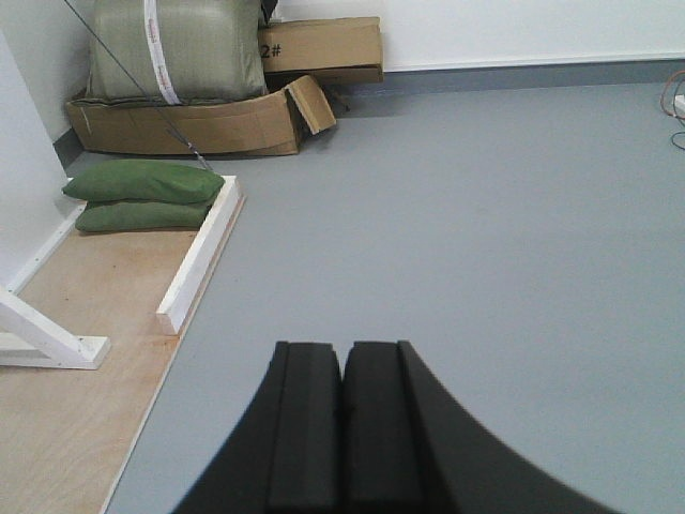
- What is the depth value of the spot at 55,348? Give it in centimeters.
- It's about 125.2 centimeters away.
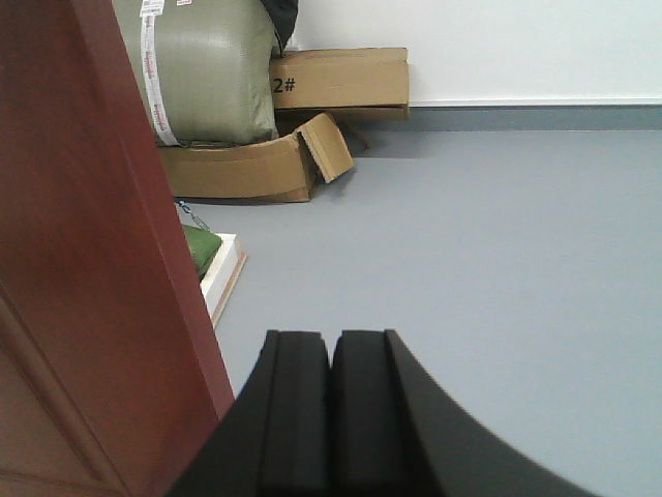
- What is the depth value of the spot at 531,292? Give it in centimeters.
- It's about 139.1 centimeters away.
